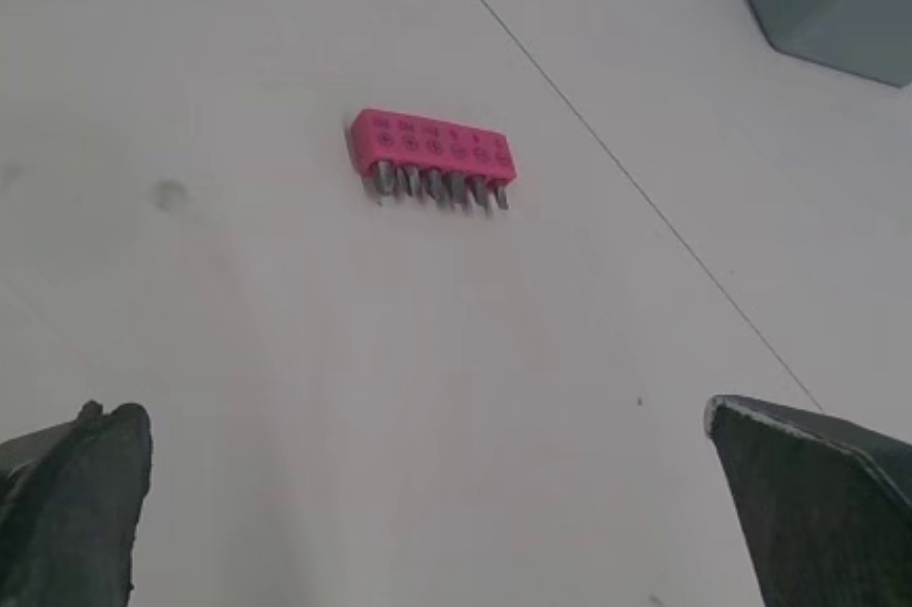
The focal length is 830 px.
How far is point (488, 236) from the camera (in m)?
0.223
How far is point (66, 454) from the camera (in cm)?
7.6
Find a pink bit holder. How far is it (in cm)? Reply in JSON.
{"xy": [410, 154], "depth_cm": 21.5}
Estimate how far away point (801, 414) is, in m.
0.087
